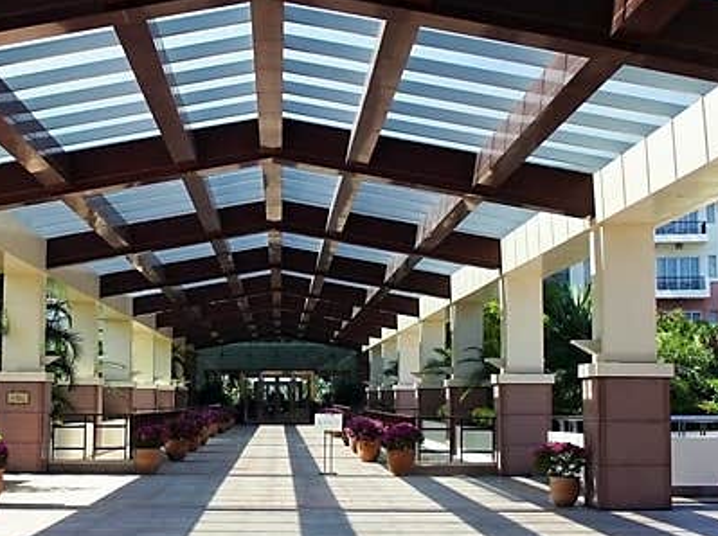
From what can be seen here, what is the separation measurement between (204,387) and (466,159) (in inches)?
1828

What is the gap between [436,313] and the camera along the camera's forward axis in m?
34.0

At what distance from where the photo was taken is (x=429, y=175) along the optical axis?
1835 cm

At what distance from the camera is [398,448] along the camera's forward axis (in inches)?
1014

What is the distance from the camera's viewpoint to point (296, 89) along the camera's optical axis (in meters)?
16.2

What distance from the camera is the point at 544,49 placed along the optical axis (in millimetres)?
12062

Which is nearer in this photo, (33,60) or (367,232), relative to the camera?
(33,60)

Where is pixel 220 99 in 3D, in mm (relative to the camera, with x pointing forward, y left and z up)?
(16496, 1839, 2226)

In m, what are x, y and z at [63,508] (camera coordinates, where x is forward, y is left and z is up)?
(17.81, 4.27, -3.48)

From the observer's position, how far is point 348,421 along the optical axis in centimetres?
3643

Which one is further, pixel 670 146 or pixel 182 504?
pixel 182 504

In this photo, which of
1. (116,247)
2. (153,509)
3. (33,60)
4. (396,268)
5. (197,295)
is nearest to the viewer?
(33,60)

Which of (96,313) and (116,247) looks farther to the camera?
(96,313)

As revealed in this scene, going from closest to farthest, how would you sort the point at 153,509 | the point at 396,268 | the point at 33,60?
the point at 33,60, the point at 153,509, the point at 396,268

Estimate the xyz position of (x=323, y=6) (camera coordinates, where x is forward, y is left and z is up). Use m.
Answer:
(11.57, 0.34, 2.41)

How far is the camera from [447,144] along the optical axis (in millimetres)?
18188

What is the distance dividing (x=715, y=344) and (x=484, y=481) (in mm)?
21047

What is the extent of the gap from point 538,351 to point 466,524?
26.1 feet

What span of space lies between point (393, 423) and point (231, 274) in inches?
266

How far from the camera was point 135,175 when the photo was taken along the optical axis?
18116mm

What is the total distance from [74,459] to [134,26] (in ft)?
54.9

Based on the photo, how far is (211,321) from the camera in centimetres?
4582

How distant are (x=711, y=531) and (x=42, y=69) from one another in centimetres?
961
